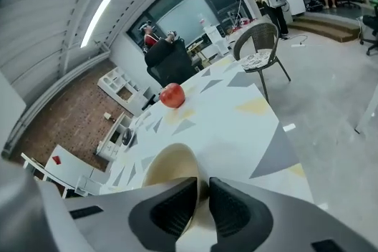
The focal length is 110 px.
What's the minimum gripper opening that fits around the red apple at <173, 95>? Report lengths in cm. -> 7.6 centimetres
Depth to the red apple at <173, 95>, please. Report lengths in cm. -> 31.1 centimetres
